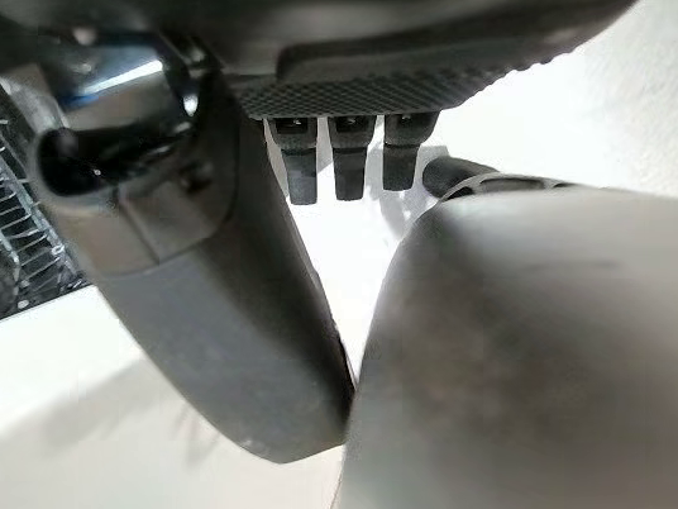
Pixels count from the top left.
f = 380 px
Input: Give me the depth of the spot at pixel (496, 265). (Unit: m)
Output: Around 0.087m.
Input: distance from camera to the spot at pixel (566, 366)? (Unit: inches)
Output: Around 2.4in.
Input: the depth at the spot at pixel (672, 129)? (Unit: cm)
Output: Around 58.4cm.
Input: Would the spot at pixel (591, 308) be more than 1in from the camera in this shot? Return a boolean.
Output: True
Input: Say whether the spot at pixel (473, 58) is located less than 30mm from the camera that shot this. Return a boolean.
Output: False
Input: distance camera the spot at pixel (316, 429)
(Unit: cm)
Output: Around 8.3cm.
